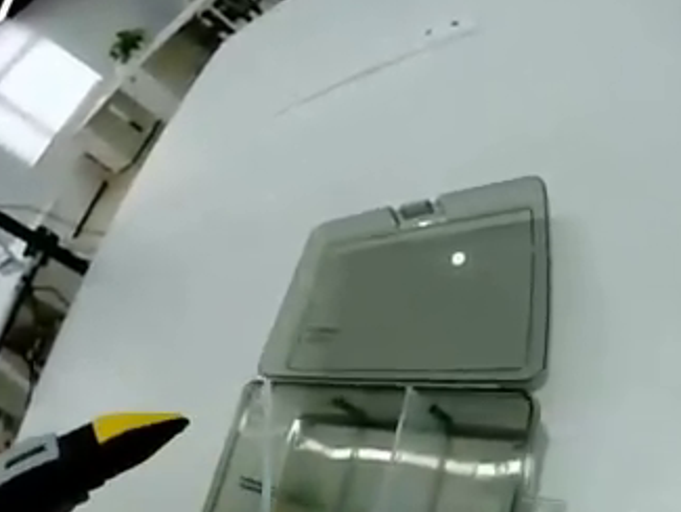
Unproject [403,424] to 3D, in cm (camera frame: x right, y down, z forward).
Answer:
(2.6, 6.5, 16.4)

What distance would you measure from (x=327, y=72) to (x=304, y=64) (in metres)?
0.09

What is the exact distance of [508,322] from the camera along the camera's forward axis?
191 mm

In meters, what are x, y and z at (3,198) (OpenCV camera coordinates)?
(-3.365, -0.745, 3.556)

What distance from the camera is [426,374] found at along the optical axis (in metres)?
0.20

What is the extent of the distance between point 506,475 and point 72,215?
4.91 m

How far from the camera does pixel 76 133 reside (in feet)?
13.22

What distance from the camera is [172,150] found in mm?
792

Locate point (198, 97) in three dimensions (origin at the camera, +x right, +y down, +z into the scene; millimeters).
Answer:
(-303, -366, 919)

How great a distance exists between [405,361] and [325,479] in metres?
0.08

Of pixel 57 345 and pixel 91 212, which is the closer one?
pixel 57 345

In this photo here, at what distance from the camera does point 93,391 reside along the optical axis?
460 millimetres

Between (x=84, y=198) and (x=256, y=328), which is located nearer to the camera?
(x=256, y=328)

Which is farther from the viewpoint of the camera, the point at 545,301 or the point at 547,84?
the point at 547,84

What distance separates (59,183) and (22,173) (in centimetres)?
44.8

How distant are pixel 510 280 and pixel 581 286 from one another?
0.140 ft

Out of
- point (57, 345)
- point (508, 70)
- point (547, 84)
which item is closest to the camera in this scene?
point (547, 84)

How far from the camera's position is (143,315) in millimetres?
478

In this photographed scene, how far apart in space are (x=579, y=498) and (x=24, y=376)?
2426 mm

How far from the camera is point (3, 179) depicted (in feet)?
11.70

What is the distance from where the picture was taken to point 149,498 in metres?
0.30

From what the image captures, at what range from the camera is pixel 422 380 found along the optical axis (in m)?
0.18

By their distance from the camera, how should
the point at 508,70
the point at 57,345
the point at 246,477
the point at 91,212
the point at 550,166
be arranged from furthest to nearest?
the point at 91,212 → the point at 57,345 → the point at 508,70 → the point at 550,166 → the point at 246,477
